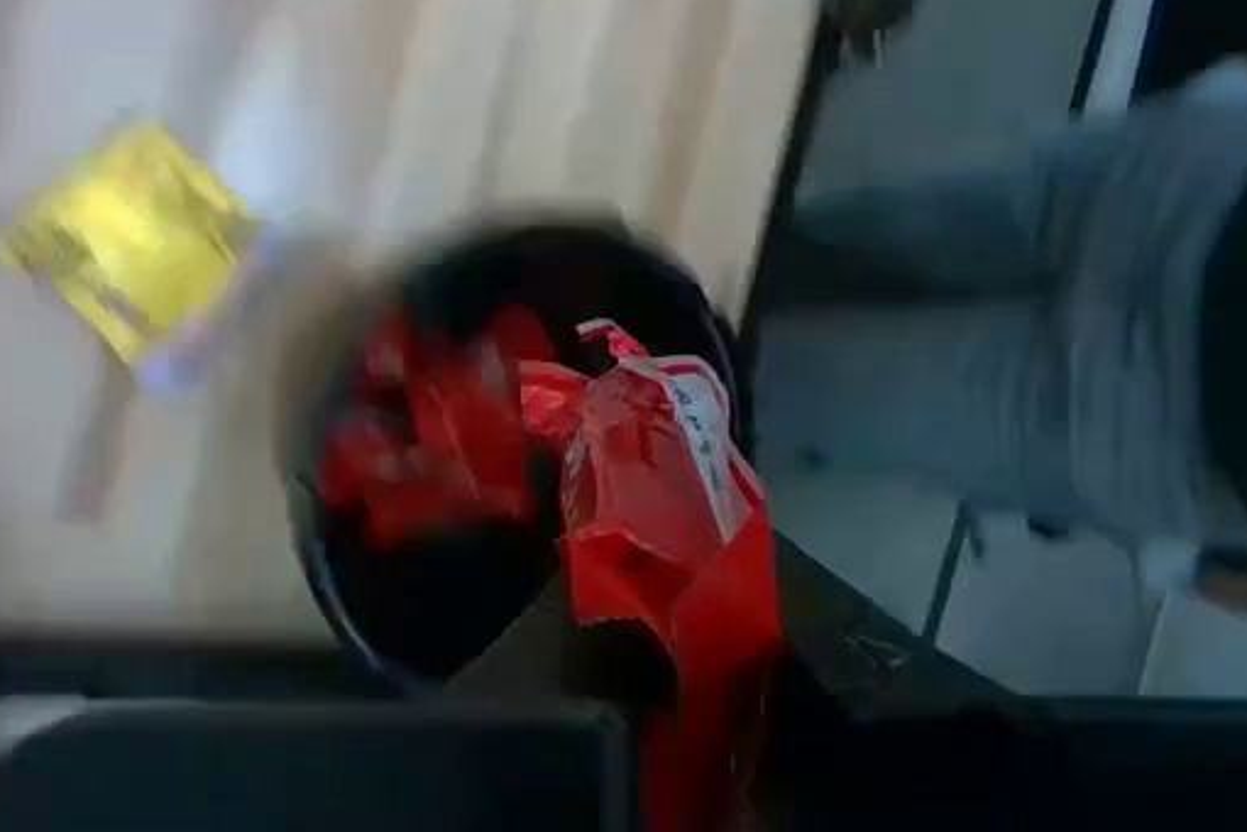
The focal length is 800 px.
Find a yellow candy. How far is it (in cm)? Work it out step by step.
Position in the image: (135, 231)
Edge pixels: (73, 307), (204, 168)
Apparent span = √((204 − 73)² + (307 − 168)²) = 191 px
Actual span ≈ 7.2 cm
Depth = focal length × actual span ÷ apparent span = 800 × 7.2 ÷ 191 = 30.2 cm
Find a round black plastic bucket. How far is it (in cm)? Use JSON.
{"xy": [421, 600], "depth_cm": 35.7}
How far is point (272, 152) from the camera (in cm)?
33.3
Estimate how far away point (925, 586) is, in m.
2.089
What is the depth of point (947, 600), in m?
2.016
